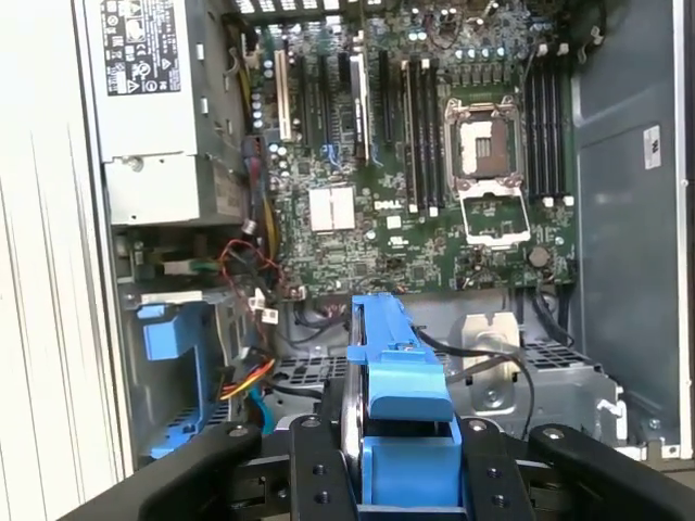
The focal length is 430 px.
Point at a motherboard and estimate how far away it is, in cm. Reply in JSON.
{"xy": [414, 124], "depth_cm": 43.8}
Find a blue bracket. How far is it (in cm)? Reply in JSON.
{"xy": [172, 330], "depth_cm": 31.2}
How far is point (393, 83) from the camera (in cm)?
43.6
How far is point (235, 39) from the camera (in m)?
0.395
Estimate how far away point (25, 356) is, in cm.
30.9
